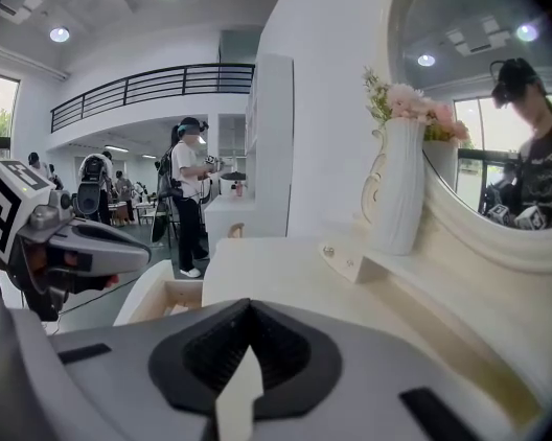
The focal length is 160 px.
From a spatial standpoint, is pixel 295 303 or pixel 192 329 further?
pixel 295 303

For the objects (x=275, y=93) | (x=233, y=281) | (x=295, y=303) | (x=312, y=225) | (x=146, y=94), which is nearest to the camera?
(x=295, y=303)

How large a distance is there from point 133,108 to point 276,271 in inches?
168.81

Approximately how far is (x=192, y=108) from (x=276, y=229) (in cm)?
314.1

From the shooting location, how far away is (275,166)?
105.6 cm

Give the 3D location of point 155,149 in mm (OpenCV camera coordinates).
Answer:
(-3081, -1886, 3209)

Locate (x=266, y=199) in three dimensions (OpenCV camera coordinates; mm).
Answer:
(-68, -150, 1092)

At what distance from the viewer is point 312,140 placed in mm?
776

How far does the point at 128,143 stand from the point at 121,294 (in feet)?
13.78

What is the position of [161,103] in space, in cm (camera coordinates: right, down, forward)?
(-225.8, -244.5, 229.9)

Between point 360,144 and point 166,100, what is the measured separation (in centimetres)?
380.1

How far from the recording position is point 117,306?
2.740 feet

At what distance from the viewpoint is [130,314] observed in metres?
0.20

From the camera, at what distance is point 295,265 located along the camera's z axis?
0.39 meters

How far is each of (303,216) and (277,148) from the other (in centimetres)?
50.2

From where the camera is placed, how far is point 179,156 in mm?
1161

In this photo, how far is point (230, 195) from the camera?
1.82 meters

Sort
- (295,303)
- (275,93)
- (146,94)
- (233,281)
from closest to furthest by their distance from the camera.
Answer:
(295,303) → (233,281) → (275,93) → (146,94)

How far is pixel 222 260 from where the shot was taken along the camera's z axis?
0.38 m

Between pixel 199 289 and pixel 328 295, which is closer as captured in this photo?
pixel 328 295

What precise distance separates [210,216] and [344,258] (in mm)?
914

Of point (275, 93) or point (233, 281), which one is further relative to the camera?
point (275, 93)

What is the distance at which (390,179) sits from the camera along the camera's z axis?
25.7cm
